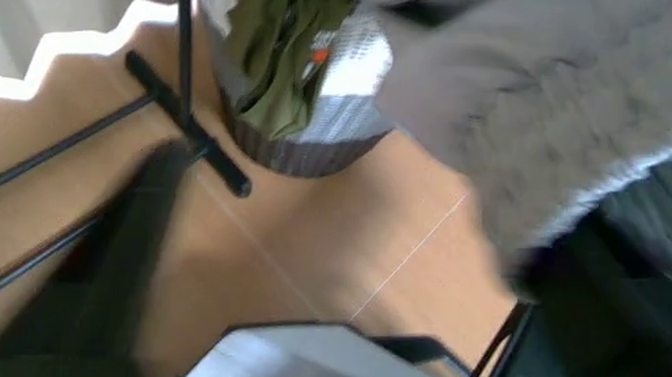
Question: Checking: how far is the spot at pixel (113, 19) from my camera right now?
Answer: around 0.858 m

Question: Quick one: depth of the spot at pixel (250, 305)?
Answer: around 0.761 m

Question: Find the distance between the spot at pixel (437, 308) and the spot at pixel (202, 147).
Answer: around 0.543 m

